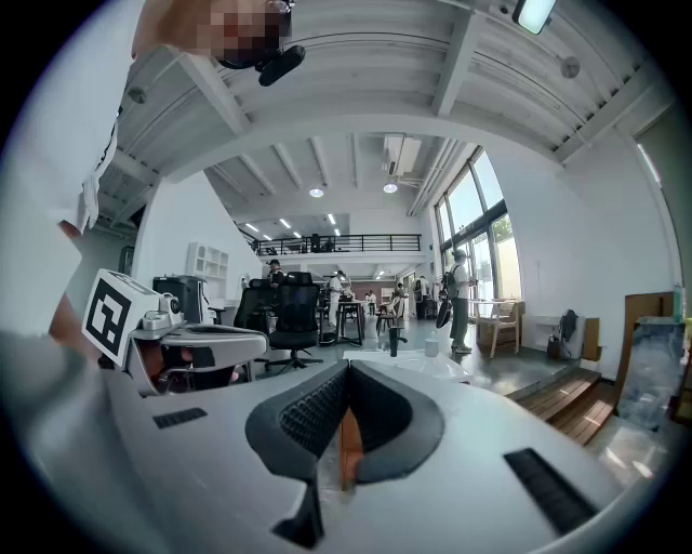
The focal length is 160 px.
What's the camera depth reading for the faucet at pixel 393,342? Use meters. Roughly is fine. Digits only.
1.0
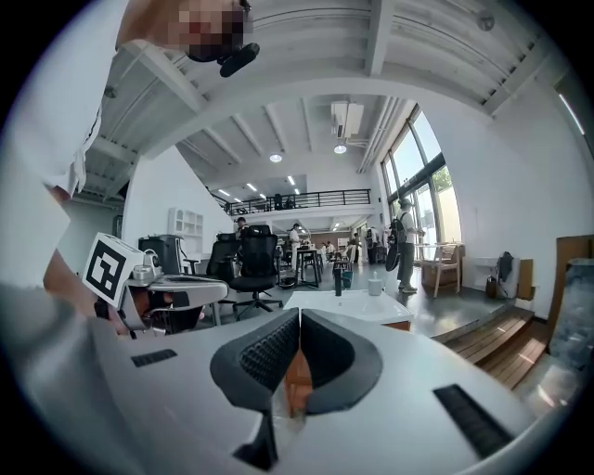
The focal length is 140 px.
What's the camera depth reading for the basin at pixel 357,303? Use meters. Roughly is fine. Digits only.
0.8
